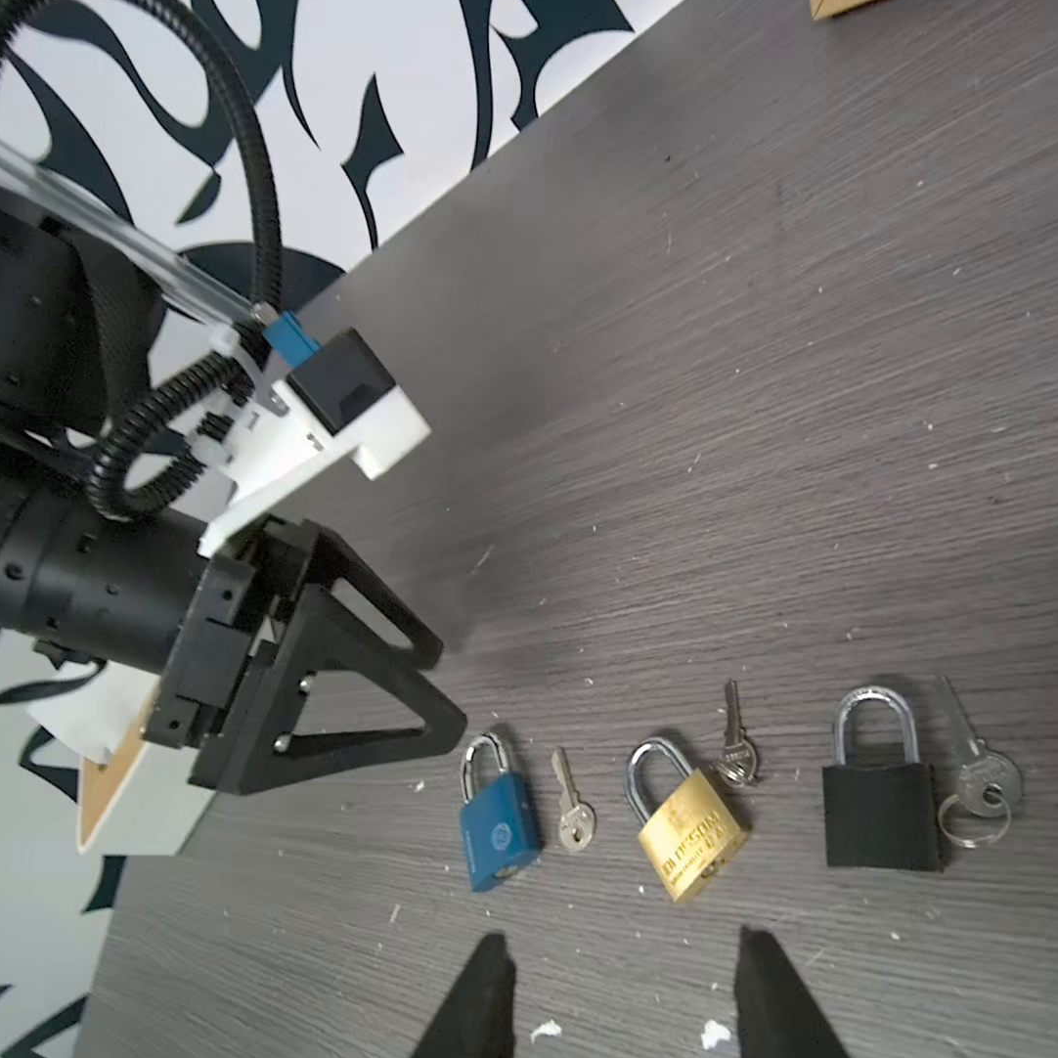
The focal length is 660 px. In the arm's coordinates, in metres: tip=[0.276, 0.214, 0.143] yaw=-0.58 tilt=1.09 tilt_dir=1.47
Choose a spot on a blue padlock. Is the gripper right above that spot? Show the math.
Blue padlock: at (497, 813)
Where the gripper would land: (923, 941)
Error right in the picture ≈ -0.163 m
Error up in the picture ≈ 0.045 m
Picture right, in the arm's axes = (cos(yaw), sin(yaw)) = (cos(-0.58), sin(-0.58)) = (0.836, -0.548)
Picture up, in the arm's axes = (-sin(yaw), cos(yaw)) = (0.548, 0.836)
Move = error right * picture right + error up * picture up = -0.163 * (0.836, -0.548) + 0.045 * (0.548, 0.836) = (-0.112, 0.127) m
New position = tip + move = (0.276, 0.214) + (-0.112, 0.127) = (0.164, 0.341) m
Distance to move = sqrt((-0.112)^2 + 0.127^2) = 0.169 m
Lined up (within 0.02 m)? 0.169 >= 0.02, so no
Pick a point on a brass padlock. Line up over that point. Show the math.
Brass padlock: at (692, 837)
Where the gripper would land: (923, 941)
Error right in the picture ≈ -0.067 m
Error up in the picture ≈ 0.030 m
Picture right, in the arm's axes = (cos(yaw), sin(yaw)) = (cos(-0.58), sin(-0.58)) = (0.836, -0.548)
Picture up, in the arm's axes = (-sin(yaw), cos(yaw)) = (0.548, 0.836)
Move = error right * picture right + error up * picture up = -0.067 * (0.836, -0.548) + 0.030 * (0.548, 0.836) = (-0.040, 0.062) m
New position = tip + move = (0.276, 0.214) + (-0.040, 0.062) = (0.236, 0.276) m
Distance to move = sqrt((-0.040)^2 + 0.062^2) = 0.074 m
Lined up to begin with (within 0.02 m)? 0.074 >= 0.02, so no
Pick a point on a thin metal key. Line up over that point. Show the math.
Thin metal key: at (986, 771)
Where the gripper would land: (923, 941)
Error right in the picture ≈ 0.026 m
Error up in the picture ≈ 0.041 m
Picture right, in the arm's axes = (cos(yaw), sin(yaw)) = (cos(-0.58), sin(-0.58)) = (0.836, -0.548)
Picture up, in the arm's axes = (-sin(yaw), cos(yaw)) = (0.548, 0.836)
Move = error right * picture right + error up * picture up = 0.026 * (0.836, -0.548) + 0.041 * (0.548, 0.836) = (0.044, 0.020) m
New position = tip + move = (0.276, 0.214) + (0.044, 0.020) = (0.320, 0.234) m
Distance to move = sqrt(0.044^2 + 0.020^2) = 0.048 m
Lined up to begin with (within 0.02 m)? 0.048 >= 0.02, so no
